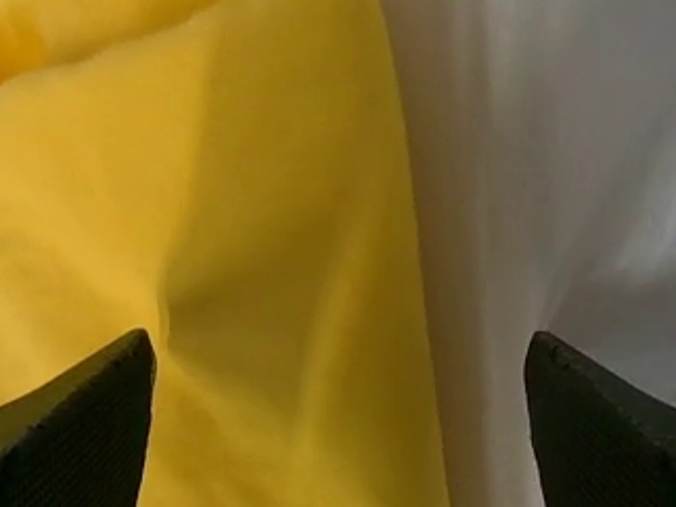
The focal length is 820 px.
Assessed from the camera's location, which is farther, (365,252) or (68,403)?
(365,252)

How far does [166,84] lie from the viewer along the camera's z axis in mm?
136

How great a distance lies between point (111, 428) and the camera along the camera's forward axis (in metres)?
0.12

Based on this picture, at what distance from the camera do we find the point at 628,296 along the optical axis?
0.482ft

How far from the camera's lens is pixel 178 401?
0.15 meters

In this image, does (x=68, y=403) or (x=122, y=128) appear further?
(x=122, y=128)

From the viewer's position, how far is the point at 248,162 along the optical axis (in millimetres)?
137

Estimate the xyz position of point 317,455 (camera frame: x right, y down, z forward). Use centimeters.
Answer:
(-0.4, 3.5, 14.6)

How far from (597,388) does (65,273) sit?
4.11 inches

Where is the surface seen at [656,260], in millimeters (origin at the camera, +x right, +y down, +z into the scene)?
(55, 1, 142)

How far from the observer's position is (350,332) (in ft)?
0.48

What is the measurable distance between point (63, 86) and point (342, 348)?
0.07 meters

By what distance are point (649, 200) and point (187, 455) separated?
0.10 m

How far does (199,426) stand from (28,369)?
0.05 metres

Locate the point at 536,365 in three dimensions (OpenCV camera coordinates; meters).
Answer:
(0.032, 0.018, 0.133)

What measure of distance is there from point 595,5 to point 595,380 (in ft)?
0.21

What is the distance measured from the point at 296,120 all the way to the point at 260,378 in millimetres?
46

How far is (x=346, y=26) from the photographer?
0.461 feet

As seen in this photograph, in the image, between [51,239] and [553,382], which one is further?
[51,239]

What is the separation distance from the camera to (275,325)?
14.5 cm

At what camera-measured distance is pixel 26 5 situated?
6.56 inches
